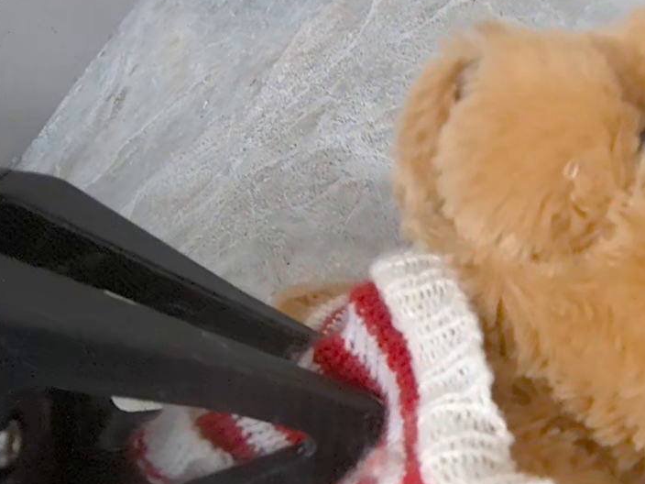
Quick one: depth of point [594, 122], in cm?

About 10.5 cm

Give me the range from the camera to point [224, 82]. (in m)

About 0.408 m

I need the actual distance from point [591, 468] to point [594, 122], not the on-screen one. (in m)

About 0.059 m

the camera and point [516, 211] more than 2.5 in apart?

Yes

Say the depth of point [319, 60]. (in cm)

About 35.8 cm

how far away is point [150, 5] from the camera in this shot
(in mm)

About 530 mm

